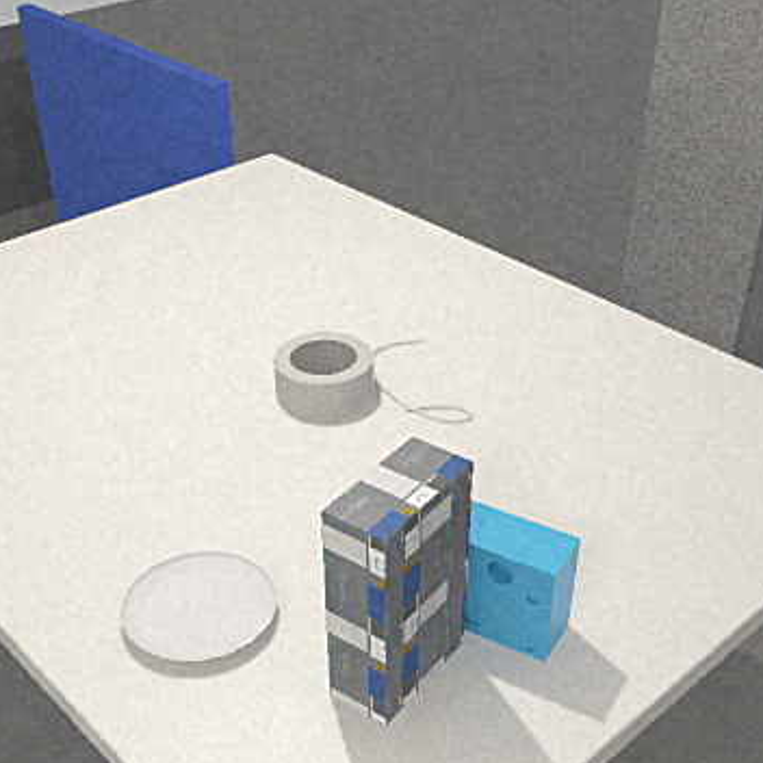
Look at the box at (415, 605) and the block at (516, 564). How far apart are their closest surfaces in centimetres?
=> 1.1 cm
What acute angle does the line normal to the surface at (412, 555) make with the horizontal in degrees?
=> 0 deg
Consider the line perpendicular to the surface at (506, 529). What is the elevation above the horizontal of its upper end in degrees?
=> 90 deg
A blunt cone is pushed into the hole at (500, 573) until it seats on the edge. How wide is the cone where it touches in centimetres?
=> 2.3 cm
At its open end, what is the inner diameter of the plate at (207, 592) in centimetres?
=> 13.5 cm
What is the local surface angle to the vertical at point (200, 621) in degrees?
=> 90 deg
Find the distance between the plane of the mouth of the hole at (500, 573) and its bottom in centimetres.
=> 1.5 cm
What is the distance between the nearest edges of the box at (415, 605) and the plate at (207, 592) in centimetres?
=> 8.2 cm
